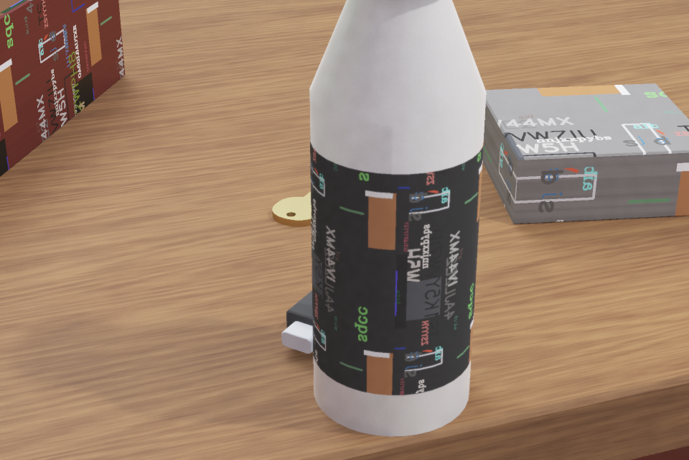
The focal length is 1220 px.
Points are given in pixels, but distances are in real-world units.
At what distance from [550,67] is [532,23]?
0.076m

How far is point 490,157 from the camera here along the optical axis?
1.724 ft

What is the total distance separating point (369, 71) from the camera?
0.321m

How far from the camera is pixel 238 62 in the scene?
660 mm

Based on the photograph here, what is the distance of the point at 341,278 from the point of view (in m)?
0.349

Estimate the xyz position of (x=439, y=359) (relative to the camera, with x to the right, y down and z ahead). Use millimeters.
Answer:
(28, 38, 359)

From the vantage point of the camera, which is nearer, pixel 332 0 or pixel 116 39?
pixel 116 39

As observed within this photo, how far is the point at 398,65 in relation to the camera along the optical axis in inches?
12.57

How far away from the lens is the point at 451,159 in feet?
1.084

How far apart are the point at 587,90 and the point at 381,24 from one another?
0.243 m

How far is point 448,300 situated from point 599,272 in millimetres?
124

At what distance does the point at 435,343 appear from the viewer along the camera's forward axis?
1.166ft

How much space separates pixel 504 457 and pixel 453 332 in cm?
5.1

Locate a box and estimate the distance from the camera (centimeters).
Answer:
(587, 153), 48.0 centimeters

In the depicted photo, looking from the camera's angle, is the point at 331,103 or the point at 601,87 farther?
the point at 601,87

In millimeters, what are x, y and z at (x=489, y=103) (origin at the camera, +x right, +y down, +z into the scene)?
(62, -54, 527)

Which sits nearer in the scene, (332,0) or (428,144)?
(428,144)

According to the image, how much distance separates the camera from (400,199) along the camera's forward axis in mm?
331
